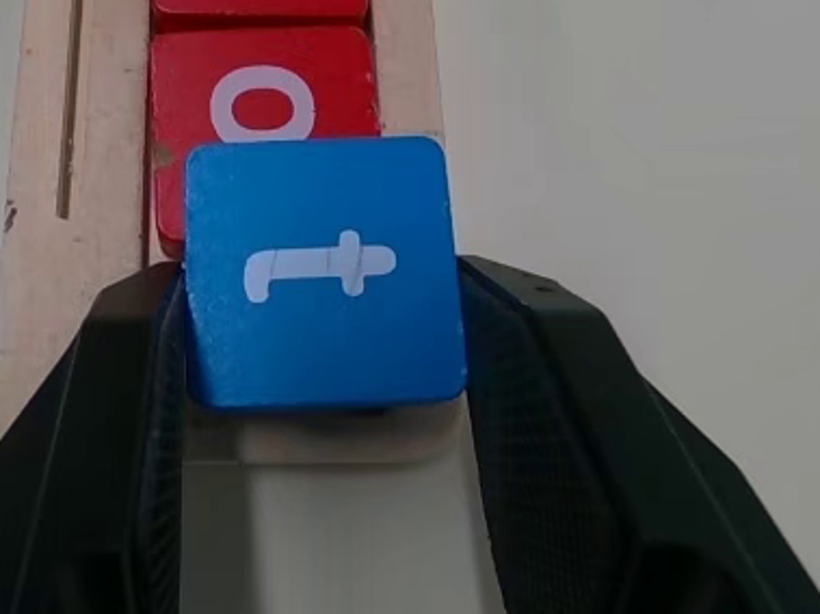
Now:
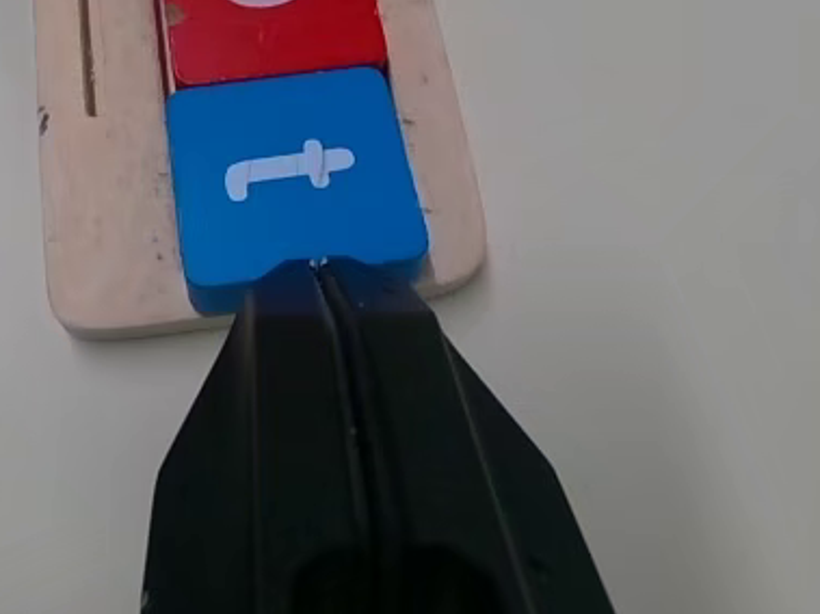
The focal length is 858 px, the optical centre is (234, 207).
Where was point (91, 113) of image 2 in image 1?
[63, 214]
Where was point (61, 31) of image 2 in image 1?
[43, 116]
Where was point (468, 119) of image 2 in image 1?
hidden
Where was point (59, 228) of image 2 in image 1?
[11, 339]
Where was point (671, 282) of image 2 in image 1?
hidden
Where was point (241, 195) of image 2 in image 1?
moved
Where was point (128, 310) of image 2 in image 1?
hidden
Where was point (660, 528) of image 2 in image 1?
out of view
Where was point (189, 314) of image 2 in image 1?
hidden
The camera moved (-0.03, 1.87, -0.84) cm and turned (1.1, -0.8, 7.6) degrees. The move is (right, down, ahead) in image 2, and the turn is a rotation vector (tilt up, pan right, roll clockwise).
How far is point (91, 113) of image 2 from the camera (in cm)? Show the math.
Same point in image 1: (63, 214)
Lens distortion: small
With the camera's turn undone = (63, 214) rotated by (-1.1, 0.8, -7.6) degrees = (79, 252)
Parallax in y = 252 − 113 = 139 px
Pixels from centre = 252 − 207 = 45 px
Depth = (focal length × move down − pixels from centre × move ahead) / parallax = (858 × 1.87 − 45 × (-0.84)) / 139 = (1604.46 − (-37.8)) / 139 = 1642.26 / 139 = 11.8 cm
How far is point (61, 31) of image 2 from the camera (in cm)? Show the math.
Same point in image 1: (43, 116)
Lens distortion: small
With the camera's turn undone = (43, 116) rotated by (-1.1, 0.8, -7.6) degrees = (47, 158)
Parallax in y = 158 − 31 = 127 px
Pixels from centre = 158 − 207 = -49 px
Depth = (focal length × move down − pixels from centre × move ahead) / parallax = (858 × 1.87 − (-49) × (-0.84)) / 127 = (1604.46 − 41.16) / 127 = 1563.3 / 127 = 12.3 cm
